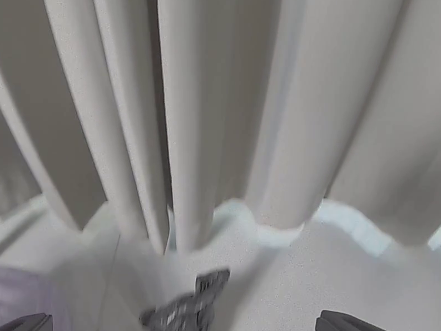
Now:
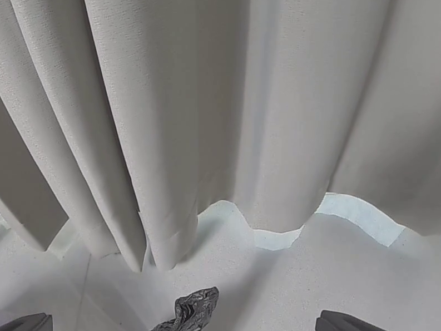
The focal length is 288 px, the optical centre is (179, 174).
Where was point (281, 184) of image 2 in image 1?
[285, 191]
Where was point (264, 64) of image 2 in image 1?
[280, 97]
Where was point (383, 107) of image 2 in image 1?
[376, 135]
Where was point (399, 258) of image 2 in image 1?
[383, 266]
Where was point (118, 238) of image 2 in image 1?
[151, 224]
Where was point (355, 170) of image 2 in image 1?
[350, 181]
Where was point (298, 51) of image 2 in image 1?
[307, 90]
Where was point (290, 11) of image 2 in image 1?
[303, 61]
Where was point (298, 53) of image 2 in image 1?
[307, 91]
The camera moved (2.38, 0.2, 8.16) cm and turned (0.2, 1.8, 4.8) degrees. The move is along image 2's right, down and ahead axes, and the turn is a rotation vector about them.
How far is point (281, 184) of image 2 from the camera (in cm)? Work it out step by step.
Same point in image 1: (285, 191)
Lens distortion: small
Corrected for the turn = (285, 191) rotated by (-0.2, -1.8, -4.8) degrees = (276, 183)
Parallax in x = 276 - 281 = -5 px, too small to triangulate
Depth by eye: about 35.4 cm
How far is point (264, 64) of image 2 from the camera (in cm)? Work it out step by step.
Same point in image 1: (280, 97)
Lens distortion: too large to triangulate
Depth by eye: about 26.1 cm
